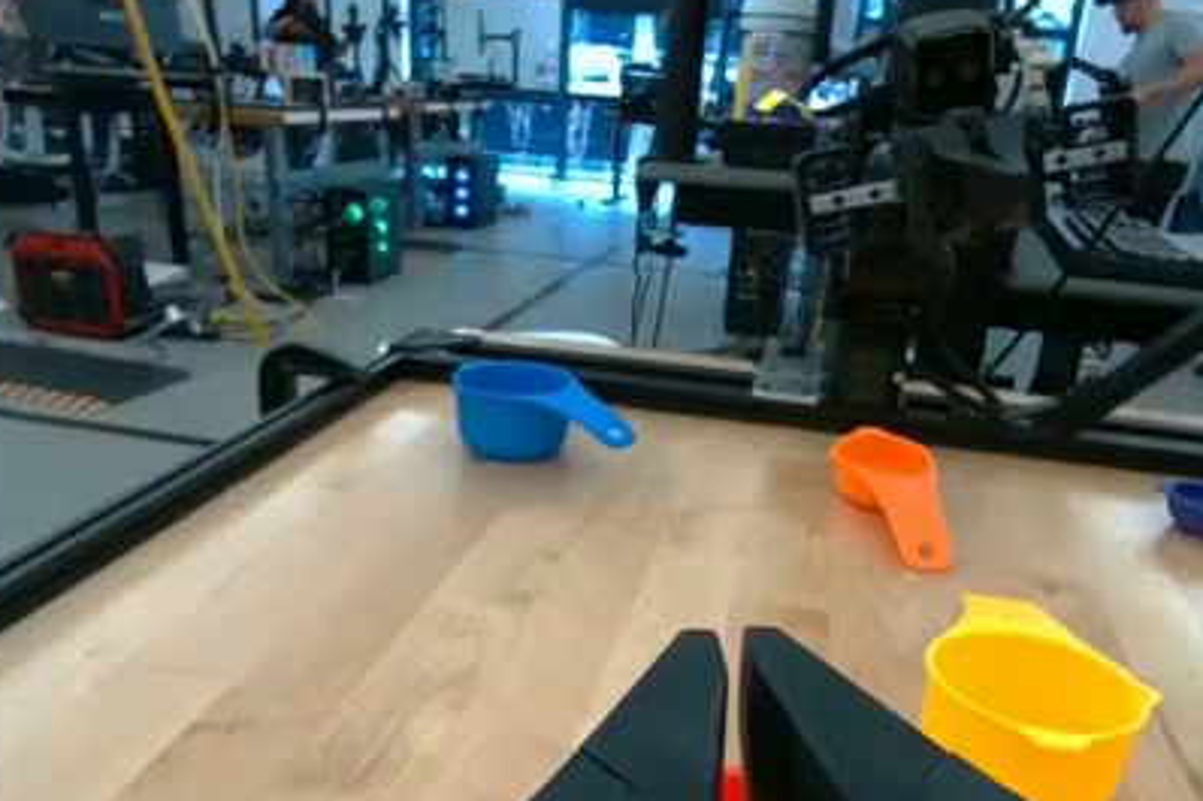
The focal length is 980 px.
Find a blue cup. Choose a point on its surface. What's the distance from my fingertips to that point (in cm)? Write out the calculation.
Where the fingertips would meet: at (730, 685), depth ≈ 11.0 cm
Blue cup: at (521, 397), depth ≈ 62.2 cm
Ahead = object depth - fingertip depth = 62.2 - 11.0 = 51.2 cm
Right of the fingertips ≈ -8.5 cm
Down from the fingertips ≈ -9.3 cm
Straight-line distance = √(ahead² + right² + down²) = √(51.2² + (-8.5)² + (-9.3)²) = 52.7 cm
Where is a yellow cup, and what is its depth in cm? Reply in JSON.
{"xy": [1017, 672], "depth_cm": 37.3}
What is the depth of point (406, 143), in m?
5.248
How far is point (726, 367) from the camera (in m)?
0.818
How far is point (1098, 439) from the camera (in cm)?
72.4
